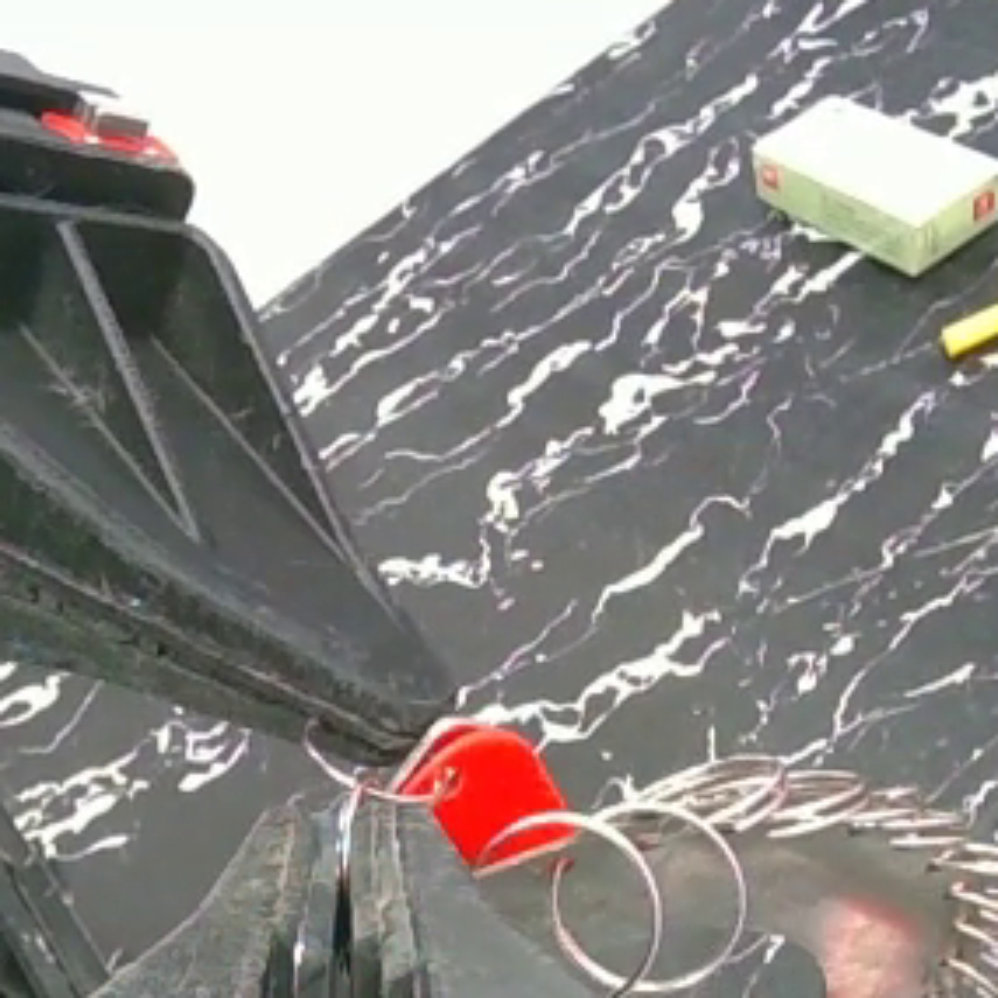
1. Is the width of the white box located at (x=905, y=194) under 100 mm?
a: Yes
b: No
a
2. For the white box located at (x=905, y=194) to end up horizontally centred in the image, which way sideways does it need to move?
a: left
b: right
a
